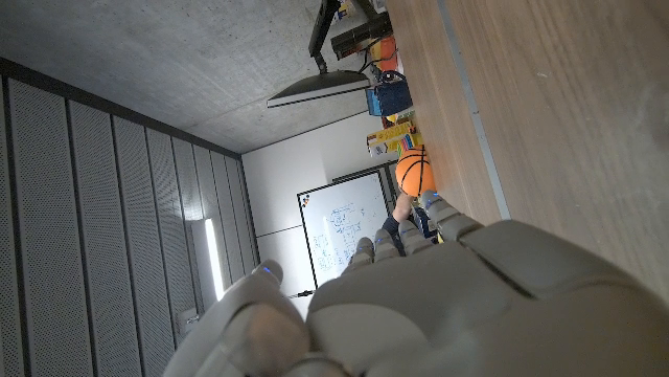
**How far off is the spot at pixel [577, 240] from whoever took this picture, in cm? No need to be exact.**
16cm

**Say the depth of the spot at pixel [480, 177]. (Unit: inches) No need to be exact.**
11in

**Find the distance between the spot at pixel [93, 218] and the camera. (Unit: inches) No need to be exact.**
47in

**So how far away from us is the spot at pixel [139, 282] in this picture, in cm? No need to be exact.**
133cm

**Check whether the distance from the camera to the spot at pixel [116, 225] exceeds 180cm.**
no

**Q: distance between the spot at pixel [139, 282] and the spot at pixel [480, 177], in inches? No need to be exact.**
68in

